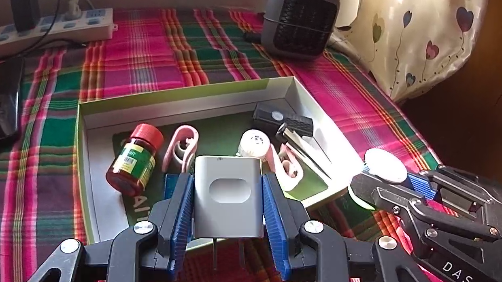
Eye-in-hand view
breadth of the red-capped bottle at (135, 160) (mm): 29
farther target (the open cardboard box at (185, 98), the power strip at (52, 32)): power strip
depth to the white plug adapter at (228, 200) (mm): 106
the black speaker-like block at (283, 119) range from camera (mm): 249
